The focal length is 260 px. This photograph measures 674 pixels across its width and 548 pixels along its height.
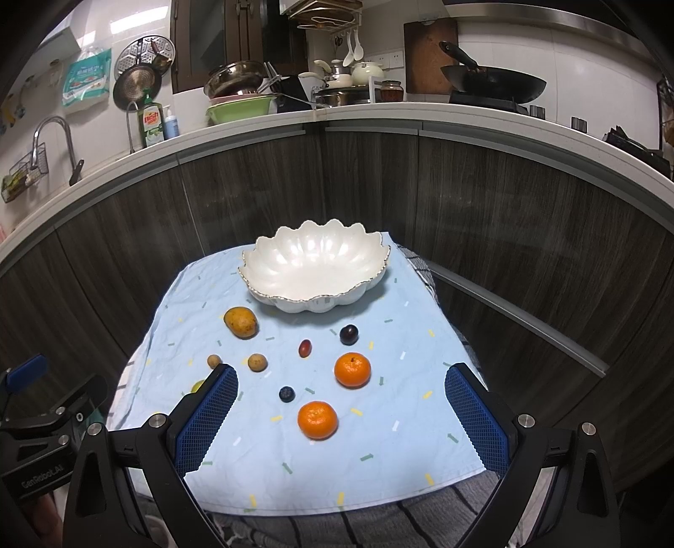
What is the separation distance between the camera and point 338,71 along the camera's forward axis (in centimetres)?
95.5

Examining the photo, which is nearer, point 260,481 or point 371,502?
point 371,502

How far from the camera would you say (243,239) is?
74.1cm

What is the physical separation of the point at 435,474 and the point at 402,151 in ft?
2.01

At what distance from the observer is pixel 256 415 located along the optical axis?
288mm

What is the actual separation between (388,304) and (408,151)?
35.8cm

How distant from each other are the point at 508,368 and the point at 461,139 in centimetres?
54.5

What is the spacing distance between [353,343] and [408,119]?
0.49m

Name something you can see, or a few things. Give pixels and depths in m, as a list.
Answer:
- scalloped white ceramic bowl (314, 270): 0.534 m
- round orange mandarin (317, 420): 0.252 m

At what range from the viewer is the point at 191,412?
0.07 meters

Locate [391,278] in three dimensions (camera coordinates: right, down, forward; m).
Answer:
(0.099, -0.022, 0.497)

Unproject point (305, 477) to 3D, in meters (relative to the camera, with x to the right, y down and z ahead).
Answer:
(-0.037, 0.201, 0.223)

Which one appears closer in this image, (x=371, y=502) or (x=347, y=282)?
(x=371, y=502)

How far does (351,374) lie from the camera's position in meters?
0.30

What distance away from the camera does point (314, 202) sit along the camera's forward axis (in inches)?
33.42

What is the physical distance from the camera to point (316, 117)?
66.6 centimetres

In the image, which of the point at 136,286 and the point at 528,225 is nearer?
the point at 528,225

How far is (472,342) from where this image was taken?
612mm
